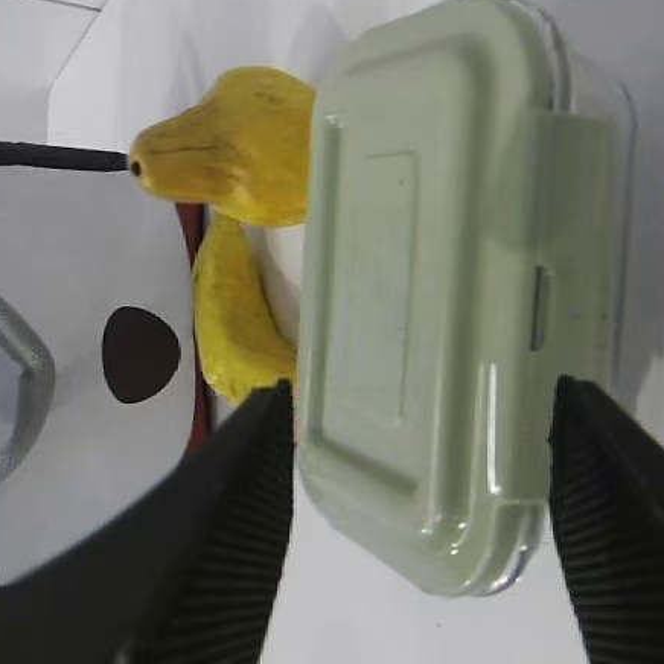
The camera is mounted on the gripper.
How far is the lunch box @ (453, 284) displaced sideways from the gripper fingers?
0.9 centimetres right
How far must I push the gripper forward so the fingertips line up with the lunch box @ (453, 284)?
5.3 centimetres
